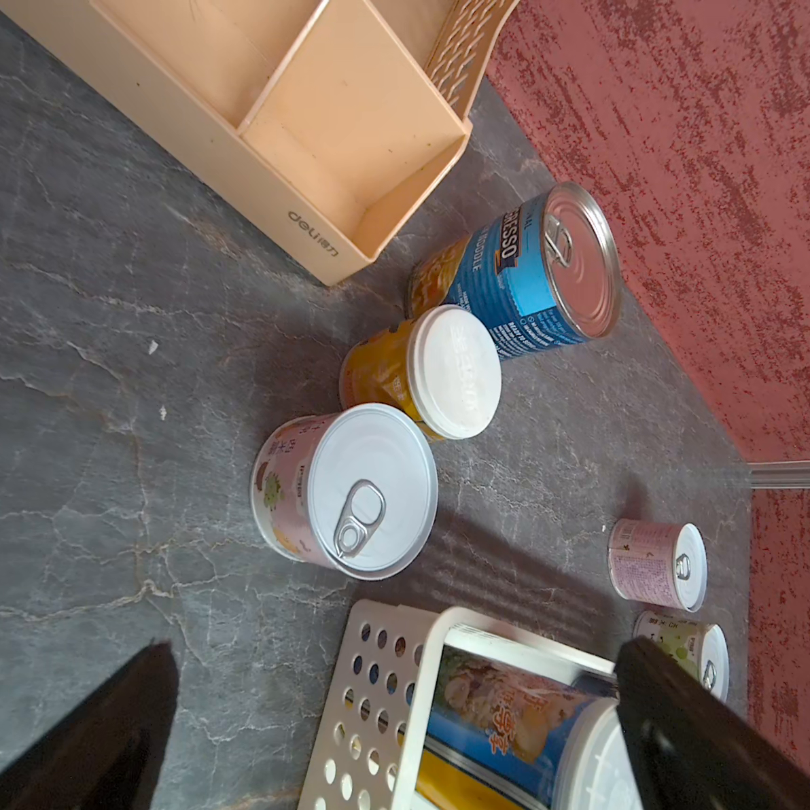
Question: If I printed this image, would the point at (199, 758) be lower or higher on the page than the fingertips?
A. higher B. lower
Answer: B.

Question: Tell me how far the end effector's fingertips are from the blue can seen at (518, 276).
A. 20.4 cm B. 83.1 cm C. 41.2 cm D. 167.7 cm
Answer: A.

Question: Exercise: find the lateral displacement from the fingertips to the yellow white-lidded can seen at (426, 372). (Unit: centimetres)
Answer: Right 1.5 cm

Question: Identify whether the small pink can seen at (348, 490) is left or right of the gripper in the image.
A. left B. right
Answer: A.

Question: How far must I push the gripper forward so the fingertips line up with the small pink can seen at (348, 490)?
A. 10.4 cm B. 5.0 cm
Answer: A.

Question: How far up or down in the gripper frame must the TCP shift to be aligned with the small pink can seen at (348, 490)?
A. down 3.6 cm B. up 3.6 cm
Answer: A.

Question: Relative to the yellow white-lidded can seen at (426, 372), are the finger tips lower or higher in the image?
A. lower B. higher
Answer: A.

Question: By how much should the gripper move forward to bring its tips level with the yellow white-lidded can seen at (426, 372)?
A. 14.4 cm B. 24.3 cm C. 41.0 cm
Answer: A.

